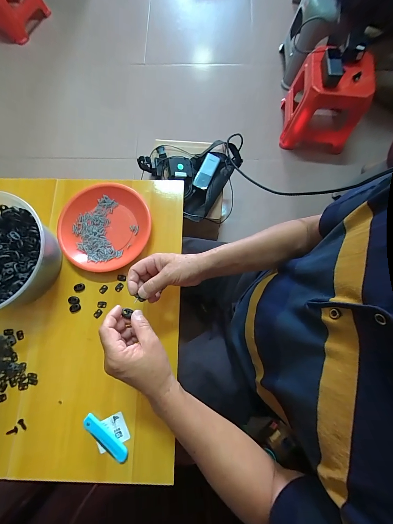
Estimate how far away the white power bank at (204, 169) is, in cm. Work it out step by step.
Opposite edges: (214, 154), (198, 188)
True size ≈ 13.0 cm
Size in pixels = √((214 − 198)² + (188 − 154)²) = 38 px
Focal length ≈ 230 px
Distance from the camera = focal length × true size ÷ size in pixels = 230 × 13.0 ÷ 38 = 78.7 cm
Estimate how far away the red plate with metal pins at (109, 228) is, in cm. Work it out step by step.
Opposite edges: (56, 228), (151, 228)
True size ≈ 20.5 cm
Size in pixels = 151 − 56 = 95 px
Distance from the camera = focal length × true size ÷ size in pixels = 230 × 20.5 ÷ 95 = 49.6 cm
